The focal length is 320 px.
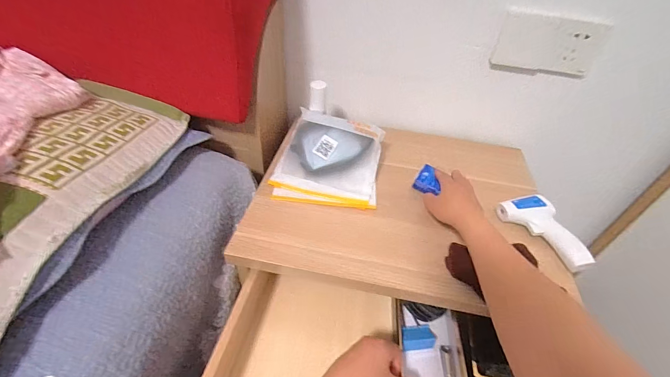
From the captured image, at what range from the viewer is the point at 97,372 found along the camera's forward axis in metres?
0.331

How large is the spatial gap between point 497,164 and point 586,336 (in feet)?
1.557

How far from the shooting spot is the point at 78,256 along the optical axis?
0.381m

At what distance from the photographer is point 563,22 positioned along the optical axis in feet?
1.741

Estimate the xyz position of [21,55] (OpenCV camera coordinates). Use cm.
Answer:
(-48.1, -20.3, 49.7)

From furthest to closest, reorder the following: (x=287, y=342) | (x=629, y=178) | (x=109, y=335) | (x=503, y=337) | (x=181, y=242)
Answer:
1. (x=629, y=178)
2. (x=287, y=342)
3. (x=181, y=242)
4. (x=109, y=335)
5. (x=503, y=337)

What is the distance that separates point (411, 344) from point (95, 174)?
0.503 meters

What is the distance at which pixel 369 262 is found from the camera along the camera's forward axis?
47.7cm

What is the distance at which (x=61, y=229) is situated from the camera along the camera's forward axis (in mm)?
364

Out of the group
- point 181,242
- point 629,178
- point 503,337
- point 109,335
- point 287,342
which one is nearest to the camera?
point 503,337

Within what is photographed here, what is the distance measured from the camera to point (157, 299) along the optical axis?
0.391 meters

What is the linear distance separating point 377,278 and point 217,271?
0.246 metres

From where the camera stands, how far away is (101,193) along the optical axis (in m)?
0.407

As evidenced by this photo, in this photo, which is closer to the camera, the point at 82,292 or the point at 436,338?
the point at 82,292

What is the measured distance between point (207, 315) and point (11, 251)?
0.243 m

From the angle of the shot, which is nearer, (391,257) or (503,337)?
(503,337)

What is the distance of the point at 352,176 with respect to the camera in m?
0.576

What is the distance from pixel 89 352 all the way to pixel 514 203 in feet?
1.984

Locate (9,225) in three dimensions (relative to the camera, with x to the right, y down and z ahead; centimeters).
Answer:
(-33.7, 3.8, 33.6)

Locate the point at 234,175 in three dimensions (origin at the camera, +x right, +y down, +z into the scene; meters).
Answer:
(-0.170, -0.022, 0.550)

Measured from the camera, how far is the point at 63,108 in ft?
1.486

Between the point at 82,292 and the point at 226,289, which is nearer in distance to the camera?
the point at 82,292

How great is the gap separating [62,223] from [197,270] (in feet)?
0.540
